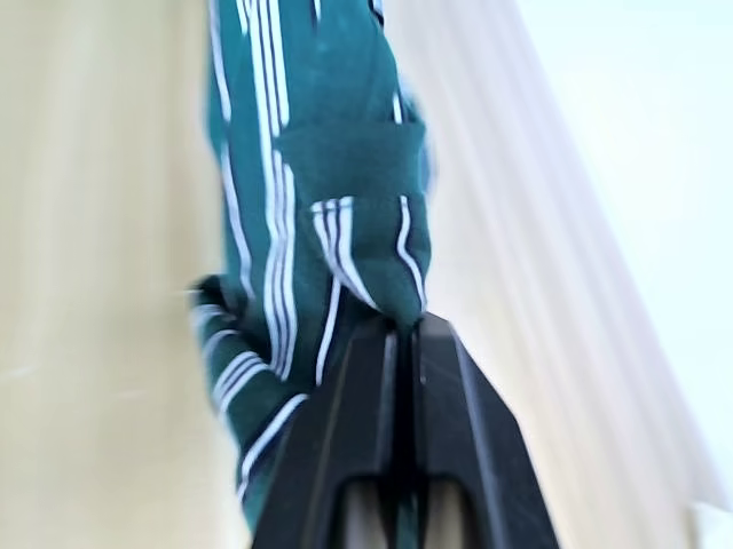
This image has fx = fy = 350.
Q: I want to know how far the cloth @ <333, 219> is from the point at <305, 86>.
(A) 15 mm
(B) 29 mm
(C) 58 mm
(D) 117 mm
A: C
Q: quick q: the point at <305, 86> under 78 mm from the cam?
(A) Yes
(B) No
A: B
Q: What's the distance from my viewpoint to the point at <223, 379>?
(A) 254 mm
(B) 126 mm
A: B
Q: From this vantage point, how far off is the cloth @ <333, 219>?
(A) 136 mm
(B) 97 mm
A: B
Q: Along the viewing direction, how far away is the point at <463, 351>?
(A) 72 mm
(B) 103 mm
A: A
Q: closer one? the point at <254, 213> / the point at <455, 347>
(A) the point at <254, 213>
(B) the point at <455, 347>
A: B
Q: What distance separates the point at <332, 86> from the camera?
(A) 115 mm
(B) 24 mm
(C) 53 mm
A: A
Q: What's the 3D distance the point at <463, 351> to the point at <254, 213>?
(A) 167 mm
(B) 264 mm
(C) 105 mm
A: C
